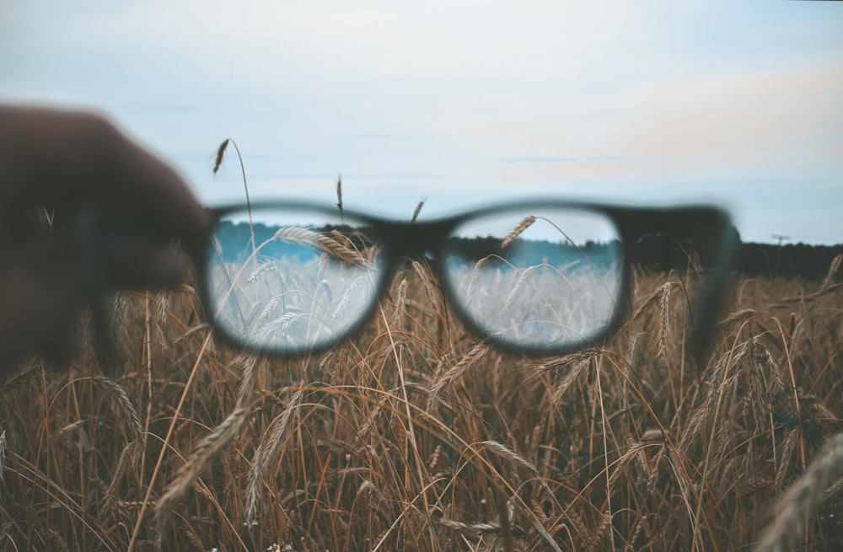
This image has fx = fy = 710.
The distance between the lens and the eyeglasses seen at (467, 255) is 22.6 centimetres.
The actual distance between the spot at pixel (511, 248) and the eyeglasses seen at (467, 255) is close to 2.0 centimetres.
The spot at pixel (690, 215) lies at roughly 21.3 centimetres from the camera.
Looking through the camera, the black eyeglass frame seen at (435, 236) is about 22.9 centimetres away.
The spot at pixel (32, 252) lies at roughly 10.3 centimetres from the camera.
